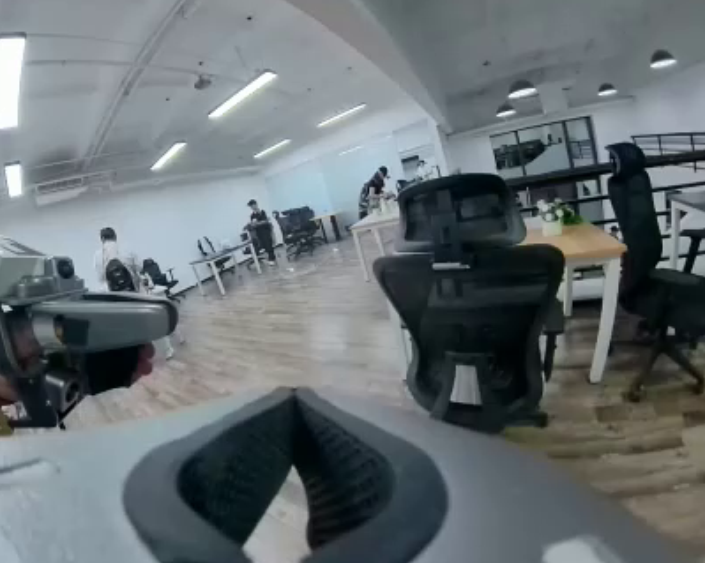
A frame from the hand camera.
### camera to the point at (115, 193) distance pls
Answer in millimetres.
3995 millimetres

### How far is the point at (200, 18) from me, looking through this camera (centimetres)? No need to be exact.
187 centimetres

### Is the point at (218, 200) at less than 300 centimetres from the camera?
No

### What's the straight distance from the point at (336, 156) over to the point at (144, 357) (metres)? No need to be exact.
6.66 metres

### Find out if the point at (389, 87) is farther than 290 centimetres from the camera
Yes

